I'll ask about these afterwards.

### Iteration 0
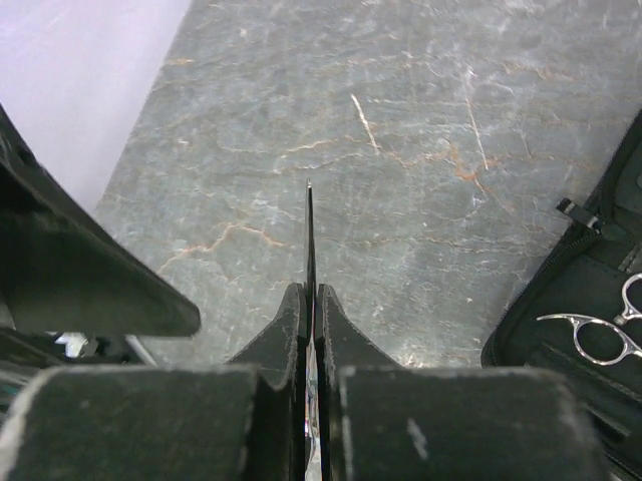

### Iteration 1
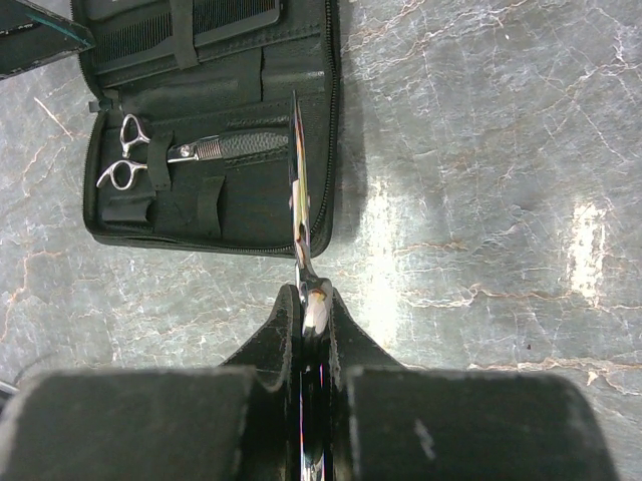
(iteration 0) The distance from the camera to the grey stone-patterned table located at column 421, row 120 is thirty-one centimetres.

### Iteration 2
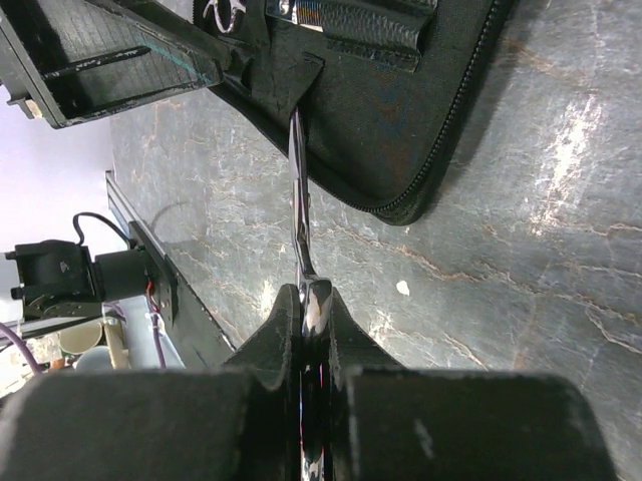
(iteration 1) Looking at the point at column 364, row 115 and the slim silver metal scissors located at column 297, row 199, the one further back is the point at column 364, row 115.
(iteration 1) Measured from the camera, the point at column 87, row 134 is thirty-four centimetres away.

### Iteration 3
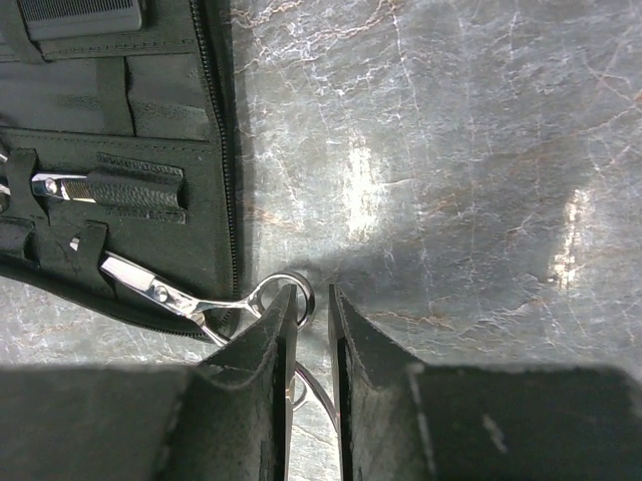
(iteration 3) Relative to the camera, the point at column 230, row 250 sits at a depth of sixteen centimetres.
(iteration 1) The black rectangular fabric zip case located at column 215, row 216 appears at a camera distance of twenty-seven centimetres.
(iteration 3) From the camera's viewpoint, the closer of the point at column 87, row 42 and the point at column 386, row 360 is the point at column 386, row 360.
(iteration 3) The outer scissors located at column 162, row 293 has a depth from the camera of eighteen centimetres.
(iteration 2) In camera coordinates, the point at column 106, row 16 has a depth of eighteen centimetres.
